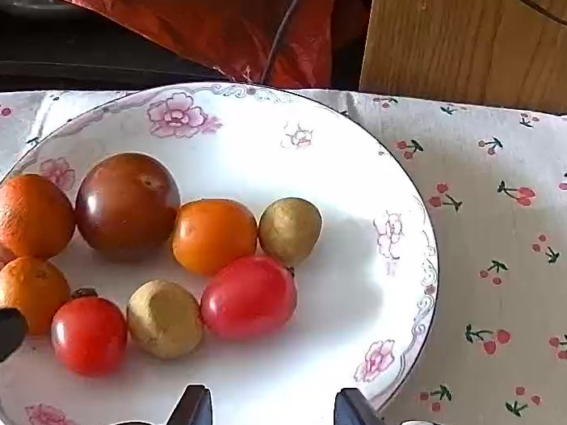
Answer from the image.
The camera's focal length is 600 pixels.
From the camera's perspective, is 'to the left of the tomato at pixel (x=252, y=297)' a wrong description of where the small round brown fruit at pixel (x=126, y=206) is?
no
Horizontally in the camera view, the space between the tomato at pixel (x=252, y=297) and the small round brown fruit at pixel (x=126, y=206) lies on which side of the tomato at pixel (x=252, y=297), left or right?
left
